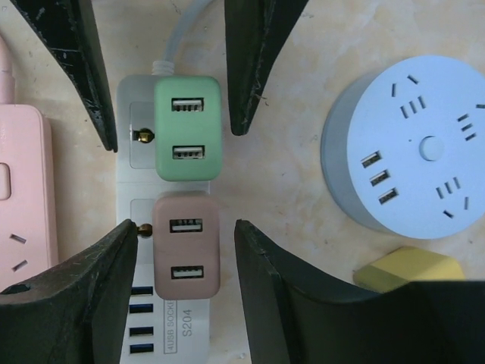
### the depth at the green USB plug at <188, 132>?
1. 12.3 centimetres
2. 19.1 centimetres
1

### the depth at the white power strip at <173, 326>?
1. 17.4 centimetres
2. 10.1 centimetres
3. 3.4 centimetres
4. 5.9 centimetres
1

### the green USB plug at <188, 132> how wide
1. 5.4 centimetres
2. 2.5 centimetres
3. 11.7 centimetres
2

